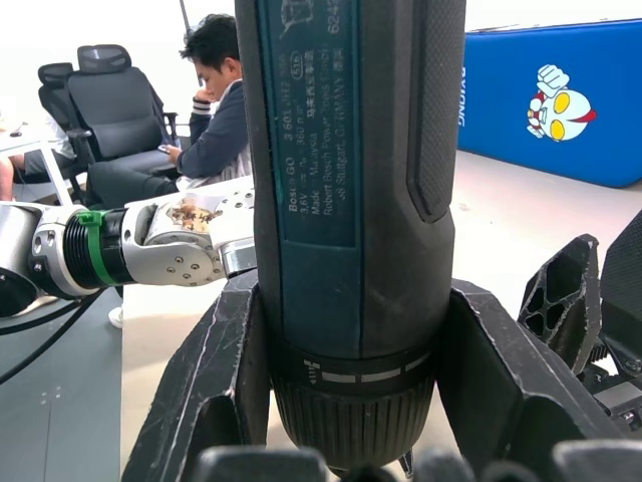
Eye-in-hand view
Find the real distance, not the image one, between the spot at [322, 389] and the spot at [255, 56]. In mm, please.
Just about 59 mm.

Find the real distance, not the image one, between the spot at [443, 203] and the spot at [262, 185]. In mm, please.
Just about 30 mm.

Find the real distance, not the image one, between the spot at [299, 373] and the spot at [224, 357]. In mm, please.
Just about 19 mm.

